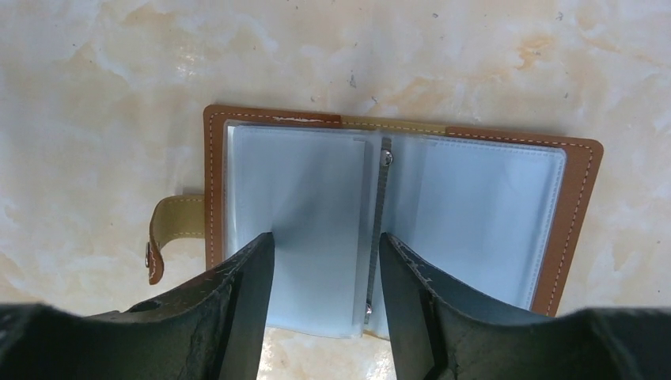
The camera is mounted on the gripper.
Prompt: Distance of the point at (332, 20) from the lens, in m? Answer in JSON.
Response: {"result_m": 0.135}

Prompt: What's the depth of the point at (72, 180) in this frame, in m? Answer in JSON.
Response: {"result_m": 0.158}

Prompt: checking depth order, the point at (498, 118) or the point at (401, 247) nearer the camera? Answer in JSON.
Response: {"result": "point at (401, 247)"}

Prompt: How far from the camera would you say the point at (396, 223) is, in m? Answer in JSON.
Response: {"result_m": 0.146}

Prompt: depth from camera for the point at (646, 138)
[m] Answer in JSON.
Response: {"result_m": 0.142}

